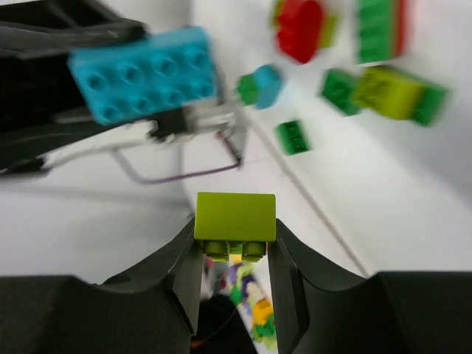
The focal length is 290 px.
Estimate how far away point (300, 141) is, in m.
0.395
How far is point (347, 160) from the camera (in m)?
0.339
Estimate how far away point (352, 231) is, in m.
0.361
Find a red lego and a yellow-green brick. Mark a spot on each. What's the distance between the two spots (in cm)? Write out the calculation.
Red lego: pixel (300, 18), depth ≈ 27.9 cm
Yellow-green brick: pixel (226, 217), depth ≈ 11.4 cm
Gap across the image ≈ 18.3 cm
Depth gap = 27.9 − 11.4 = 16.5 cm
Straight-line distance = √(gap across the image² + depth gap²) = √(18.3² + 16.5²) = 24.6 cm
